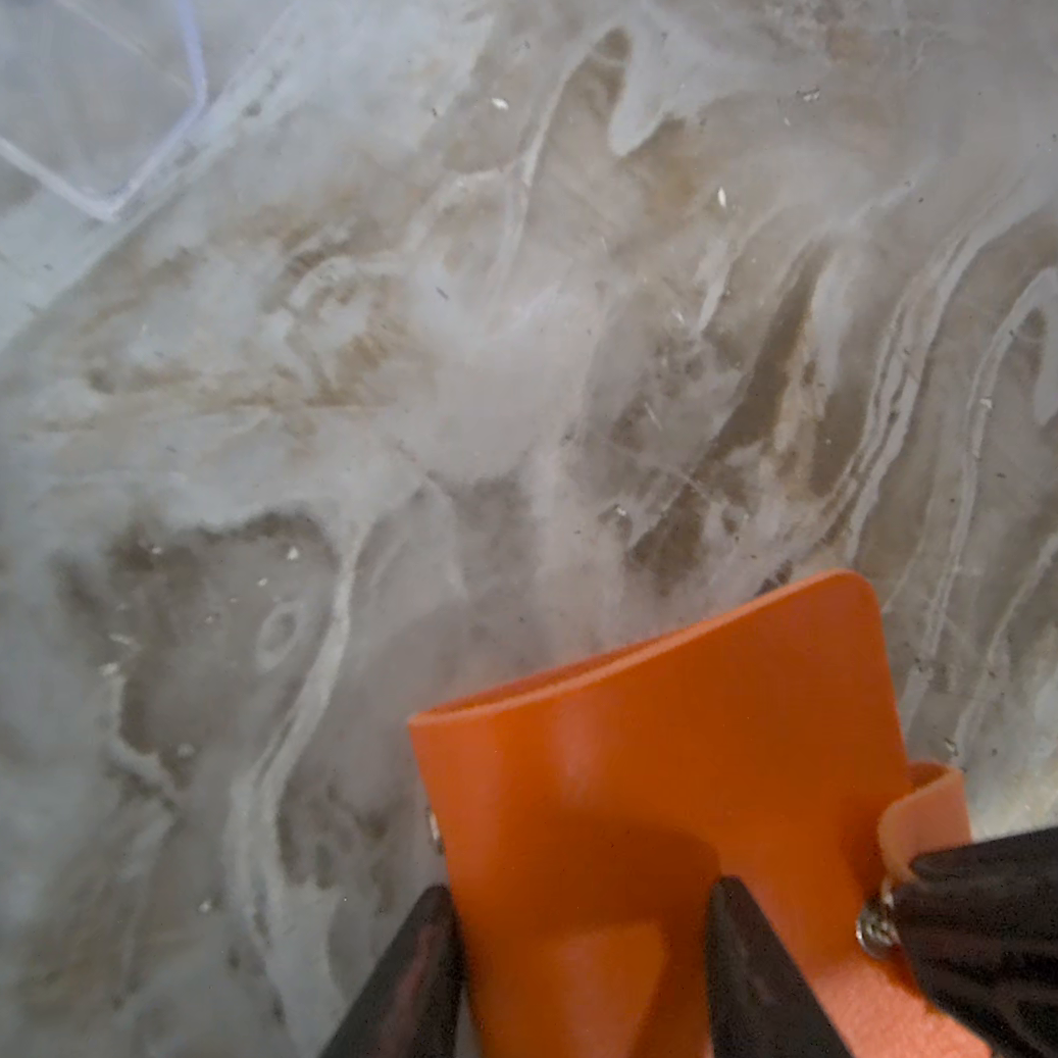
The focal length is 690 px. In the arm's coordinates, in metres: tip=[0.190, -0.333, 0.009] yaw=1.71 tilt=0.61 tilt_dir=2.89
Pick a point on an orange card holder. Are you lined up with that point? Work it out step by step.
Orange card holder: at (657, 775)
Spot straight below the gripper: (576, 937)
Offset right in the image ≈ 0.009 m
Offset up in the image ≈ 0.021 m
Image right, in the arm's axes = (cos(yaw), sin(yaw)) = (cos(1.71), sin(1.71)) = (-0.139, 0.990)
Image up, in the arm's axes = (-sin(yaw), cos(yaw)) = (-0.990, -0.139)
Move = offset right × image right + offset up × image up = 0.009 × (-0.139, 0.990) + 0.021 × (-0.990, -0.139) = (-0.022, 0.006) m
Target = tip + move = (0.190, -0.333) + (-0.022, 0.006) = (0.168, -0.327) m
Length of the move = √((-0.022)² + 0.006²) = 0.023 m
Lined up (within 0.02 m)? 0.023 ≥ 0.02, so no
